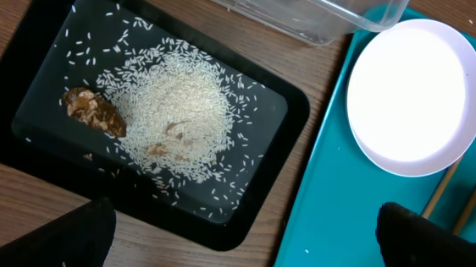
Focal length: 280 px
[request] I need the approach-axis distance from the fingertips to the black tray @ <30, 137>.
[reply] Approx. 164 mm.
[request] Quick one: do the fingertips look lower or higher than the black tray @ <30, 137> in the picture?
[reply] The fingertips are lower in the picture.
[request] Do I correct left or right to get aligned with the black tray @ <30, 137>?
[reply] Left, judging by the image.
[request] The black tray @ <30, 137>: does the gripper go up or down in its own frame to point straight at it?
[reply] It's down.
